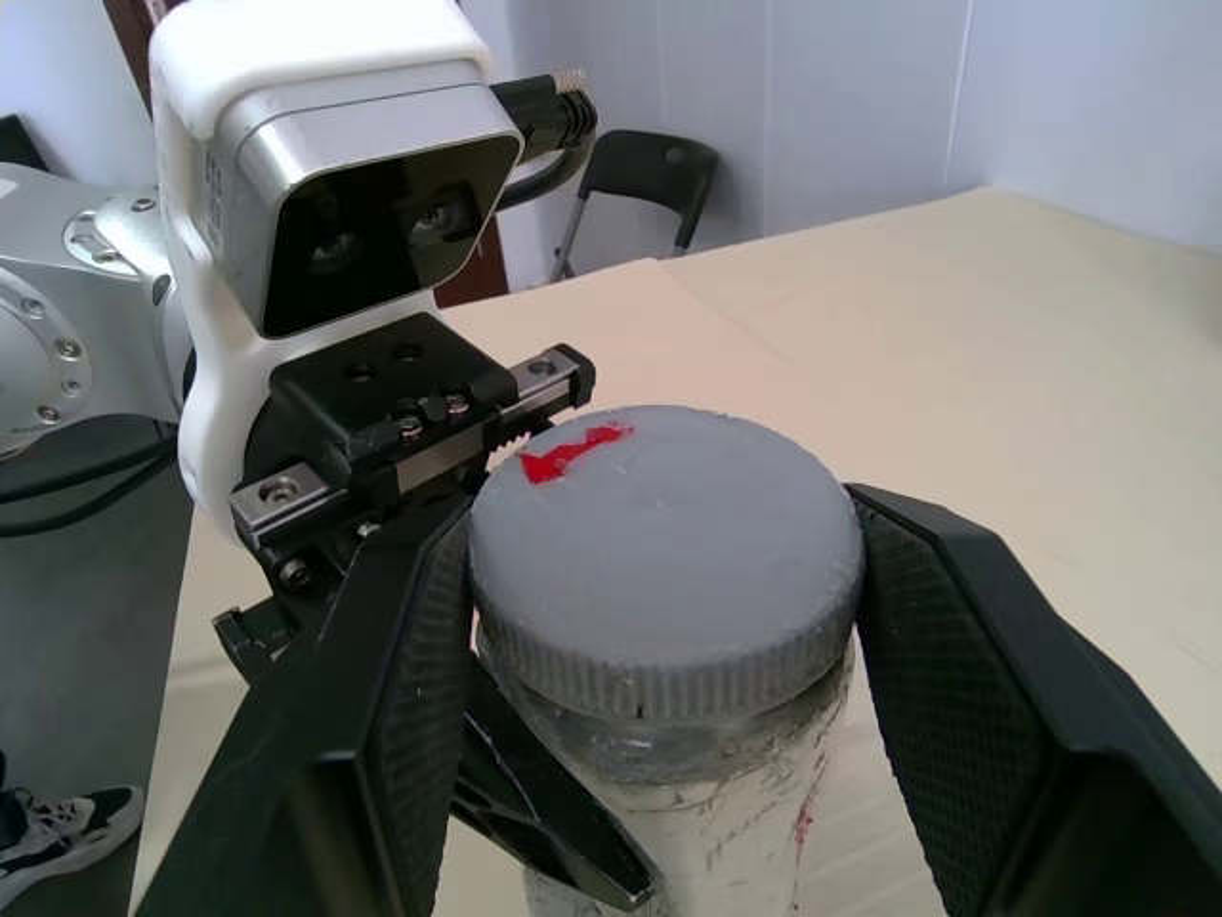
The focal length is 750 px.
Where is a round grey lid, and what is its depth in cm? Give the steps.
Position in the image: (669, 558)
Edges: (472, 563), (863, 563)
Size in the image = 863 − 472 = 391 px
Real size ≈ 4.5 cm
Distance = focal length × real size / size in the image = 750 × 4.5 / 391 = 8.6 cm
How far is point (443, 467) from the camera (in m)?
0.136
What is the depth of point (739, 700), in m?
0.077
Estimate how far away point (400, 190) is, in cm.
10.4
